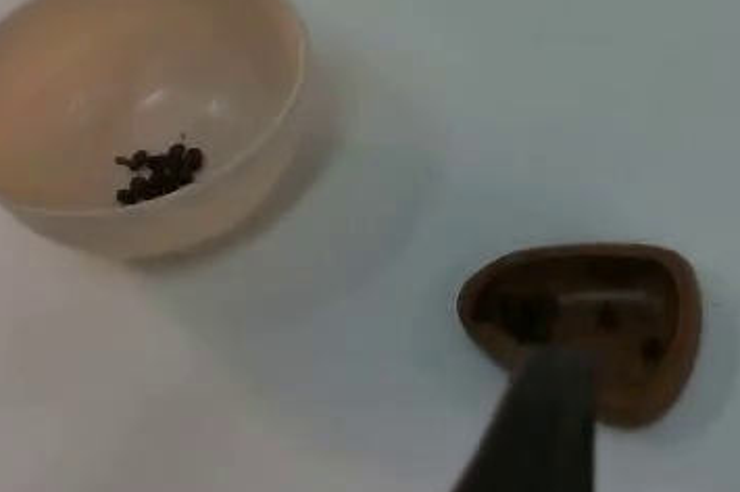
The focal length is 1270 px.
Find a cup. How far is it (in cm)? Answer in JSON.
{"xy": [647, 326], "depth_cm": 49.8}
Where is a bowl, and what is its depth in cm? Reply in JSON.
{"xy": [124, 74], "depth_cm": 58.5}
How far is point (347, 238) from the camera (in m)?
0.541
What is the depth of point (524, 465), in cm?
9.2
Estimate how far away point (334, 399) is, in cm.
49.0
